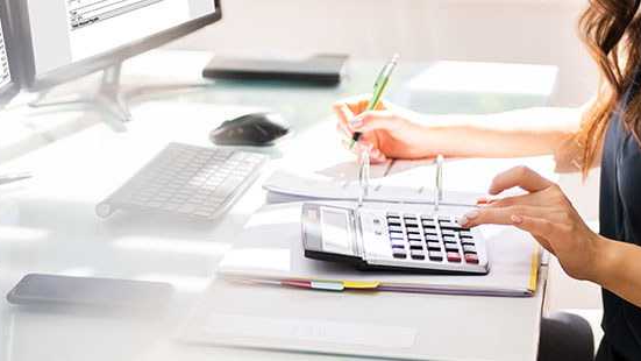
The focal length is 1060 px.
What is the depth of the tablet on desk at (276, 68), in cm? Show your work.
Endpoints: (202, 70), (343, 70)
Real size ≈ 23.4 cm
Apparent size = 343 - 202 = 141 px
Distance from the camera = focal length · real size / apparent size = 1060 · 23.4 / 141 = 175.9 cm
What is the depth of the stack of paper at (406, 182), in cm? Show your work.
Endpoints: (277, 169), (550, 167)
Real size ≈ 31.1 cm
Apparent size = √((550 - 277)² + (169 - 167)²) = 273 px
Distance from the camera = focal length · real size / apparent size = 1060 · 31.1 / 273 = 120.8 cm
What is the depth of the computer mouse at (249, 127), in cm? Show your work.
Endpoints: (210, 131), (290, 131)
Real size ≈ 10.7 cm
Apparent size = 290 - 210 = 80 px
Distance from the camera = focal length · real size / apparent size = 1060 · 10.7 / 80 = 141.8 cm
